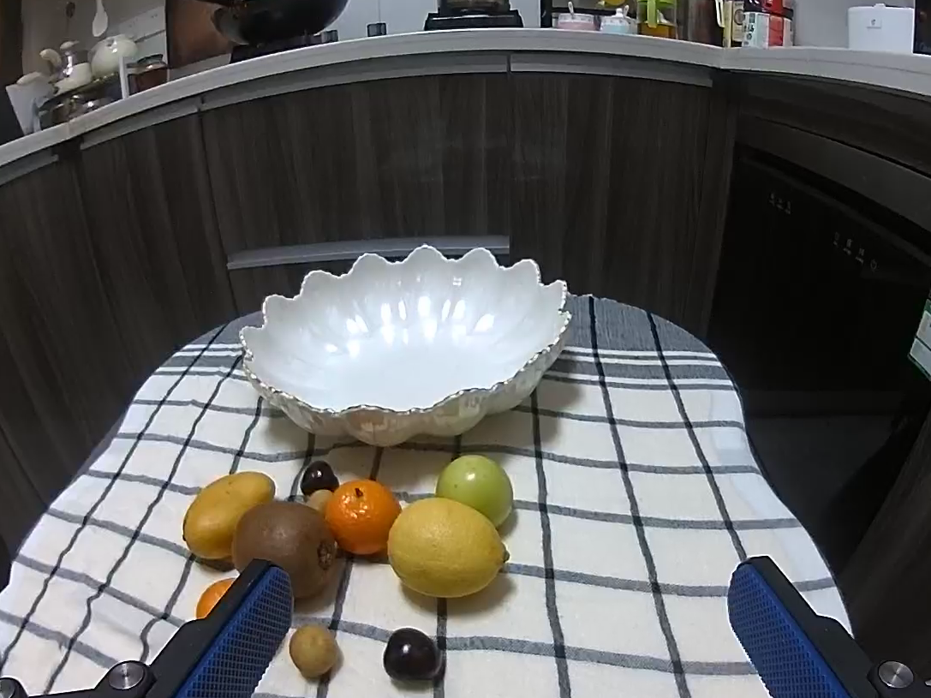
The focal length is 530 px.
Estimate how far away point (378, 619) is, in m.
0.270
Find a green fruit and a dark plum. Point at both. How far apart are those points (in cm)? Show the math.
Green fruit: at (474, 488), depth ≈ 30.6 cm
Dark plum: at (410, 653), depth ≈ 23.2 cm
Difference across the image ≈ 7.6 cm
Depth difference = 30.6 − 23.2 = 7.4 cm
Total distance = √(difference across the image² + depth difference²) = √(7.6² + 7.4²) = 10.6 cm
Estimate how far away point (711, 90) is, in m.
0.759
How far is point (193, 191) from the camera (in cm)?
85.3
